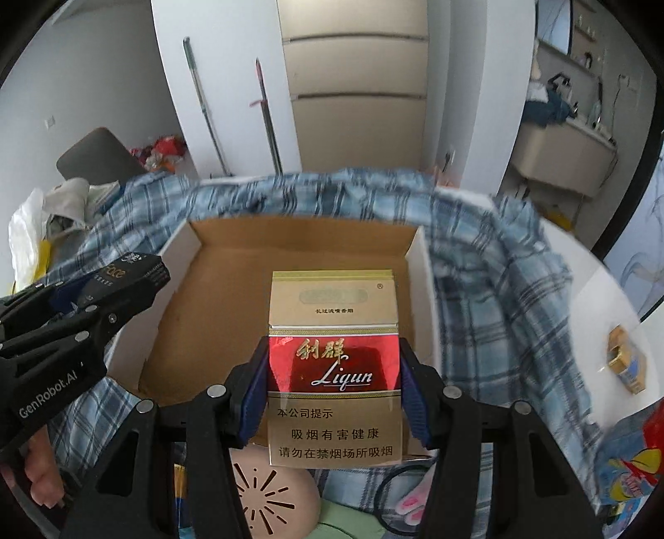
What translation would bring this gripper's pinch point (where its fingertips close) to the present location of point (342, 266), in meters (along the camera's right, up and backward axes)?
(0.009, 0.046, -0.109)

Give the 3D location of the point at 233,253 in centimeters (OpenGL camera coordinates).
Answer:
(-10.4, 2.4, -25.7)

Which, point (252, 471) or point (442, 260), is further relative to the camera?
point (442, 260)

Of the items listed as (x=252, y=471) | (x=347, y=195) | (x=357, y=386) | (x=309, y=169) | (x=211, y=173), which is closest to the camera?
(x=357, y=386)

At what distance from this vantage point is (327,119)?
34.24 inches

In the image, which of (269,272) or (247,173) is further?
(247,173)

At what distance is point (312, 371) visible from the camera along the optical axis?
9.7 centimetres

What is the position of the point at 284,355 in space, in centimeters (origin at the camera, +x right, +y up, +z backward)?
(-1.9, -3.2, -10.0)

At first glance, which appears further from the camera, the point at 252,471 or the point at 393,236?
the point at 393,236

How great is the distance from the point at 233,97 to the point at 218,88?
0.122 metres

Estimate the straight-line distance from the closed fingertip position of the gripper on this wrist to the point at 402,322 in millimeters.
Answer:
92

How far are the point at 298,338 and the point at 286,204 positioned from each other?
22.3 cm

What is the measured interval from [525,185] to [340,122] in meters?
1.431

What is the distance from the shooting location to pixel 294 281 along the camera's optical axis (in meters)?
0.112

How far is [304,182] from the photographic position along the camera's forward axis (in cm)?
29.4

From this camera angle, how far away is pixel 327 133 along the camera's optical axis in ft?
3.018

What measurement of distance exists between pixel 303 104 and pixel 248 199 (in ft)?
2.528

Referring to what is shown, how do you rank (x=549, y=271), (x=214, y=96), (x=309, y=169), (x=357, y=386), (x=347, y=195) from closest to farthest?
(x=357, y=386)
(x=549, y=271)
(x=347, y=195)
(x=309, y=169)
(x=214, y=96)

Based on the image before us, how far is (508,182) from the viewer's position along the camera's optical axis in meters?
1.367

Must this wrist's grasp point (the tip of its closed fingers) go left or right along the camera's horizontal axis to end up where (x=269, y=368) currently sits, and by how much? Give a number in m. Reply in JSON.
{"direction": "left", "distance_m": 0.026}

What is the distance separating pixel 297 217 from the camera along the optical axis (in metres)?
0.227

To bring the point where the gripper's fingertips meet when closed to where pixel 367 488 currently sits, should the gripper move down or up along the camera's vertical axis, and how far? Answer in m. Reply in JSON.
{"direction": "down", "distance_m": 0.105}

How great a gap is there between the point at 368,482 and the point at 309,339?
4.72 inches

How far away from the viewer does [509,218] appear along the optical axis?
0.264m

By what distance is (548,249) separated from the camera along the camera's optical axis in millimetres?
196

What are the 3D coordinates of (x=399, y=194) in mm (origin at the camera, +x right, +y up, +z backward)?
(80, 97, -280)

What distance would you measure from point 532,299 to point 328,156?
1.019 metres
